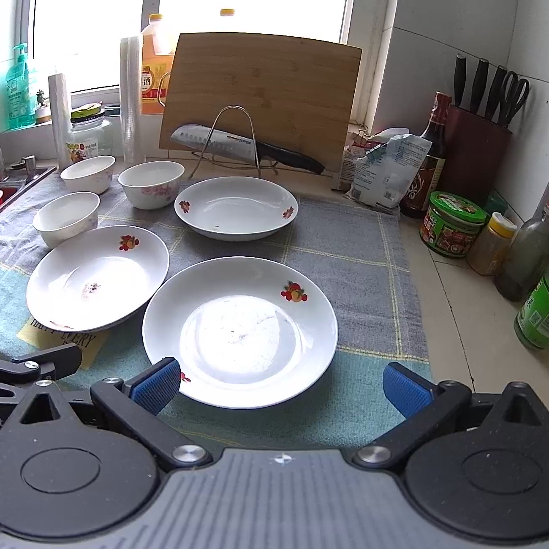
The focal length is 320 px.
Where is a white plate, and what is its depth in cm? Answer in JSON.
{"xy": [247, 346], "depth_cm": 29.4}
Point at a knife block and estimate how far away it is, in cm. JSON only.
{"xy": [477, 143], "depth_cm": 43.6}
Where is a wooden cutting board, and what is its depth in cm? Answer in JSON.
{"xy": [294, 86], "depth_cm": 47.7}
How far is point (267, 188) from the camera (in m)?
0.497
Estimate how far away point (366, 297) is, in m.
0.370
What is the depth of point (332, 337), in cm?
28.3
